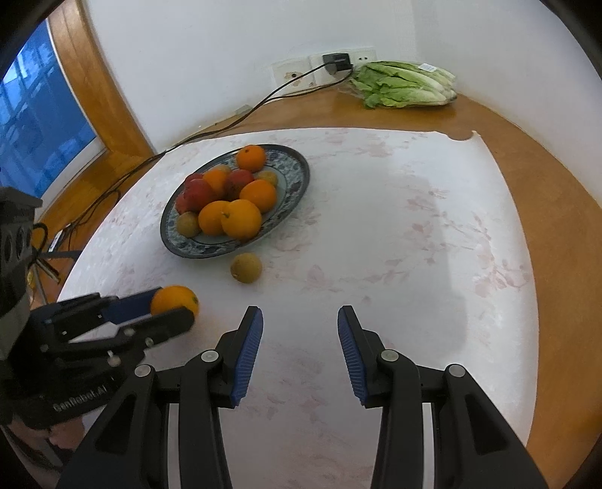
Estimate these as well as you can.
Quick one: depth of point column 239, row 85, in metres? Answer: 0.411 m, roughly.
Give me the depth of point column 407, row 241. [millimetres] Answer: Looks like 172 mm.
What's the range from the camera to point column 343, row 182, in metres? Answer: Estimated at 0.229 m.
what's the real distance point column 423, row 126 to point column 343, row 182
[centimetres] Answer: My estimate is 20.3 cm.
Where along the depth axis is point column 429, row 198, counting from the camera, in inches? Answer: Depth: 7.5 in.
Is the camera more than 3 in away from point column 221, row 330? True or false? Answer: True.
